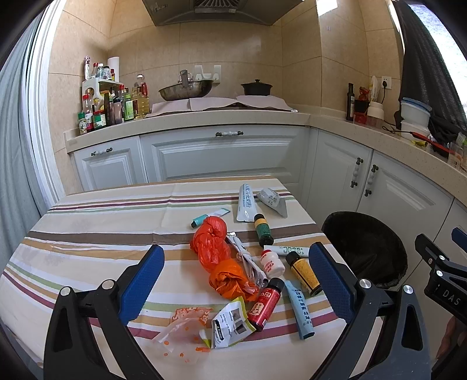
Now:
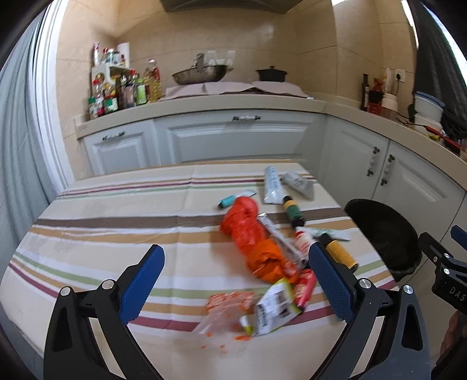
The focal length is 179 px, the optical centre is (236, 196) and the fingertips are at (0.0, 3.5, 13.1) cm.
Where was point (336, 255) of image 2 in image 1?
[302, 273]
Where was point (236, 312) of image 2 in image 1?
[196, 325]
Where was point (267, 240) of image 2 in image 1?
[230, 259]
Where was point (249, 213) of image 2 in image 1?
[217, 233]
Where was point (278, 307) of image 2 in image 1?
[233, 323]
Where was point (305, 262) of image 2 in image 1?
[268, 281]
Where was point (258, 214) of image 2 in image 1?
[227, 233]
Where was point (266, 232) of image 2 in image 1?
[233, 250]
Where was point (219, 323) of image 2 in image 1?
[178, 334]
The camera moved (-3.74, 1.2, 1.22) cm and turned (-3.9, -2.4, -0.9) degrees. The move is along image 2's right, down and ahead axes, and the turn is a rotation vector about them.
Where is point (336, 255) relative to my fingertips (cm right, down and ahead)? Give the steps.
In image 1: (302, 273)
Lens distortion: too large to triangulate
Depth ~ 19.8 cm
Right of the camera ~ 13.1 cm
Down from the camera ~ 7.6 cm
From the fingertips = (right, down, depth) - fingertips = (13.1, 7.6, 19.8) - (0.0, 3.5, 13.1) = (13.1, 4.1, 6.7) cm
Between the fingers? no
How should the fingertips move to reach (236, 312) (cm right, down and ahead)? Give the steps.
In image 1: (196, 325)
Lens distortion: too large to triangulate
Depth ~ 14.2 cm
Right of the camera ~ 0.1 cm
Down from the camera ~ 10.8 cm
From the fingertips = (right, down, depth) - fingertips = (0.1, 10.8, 14.2) - (0.0, 3.5, 13.1) = (0.1, 7.3, 1.1) cm
Between the fingers? no
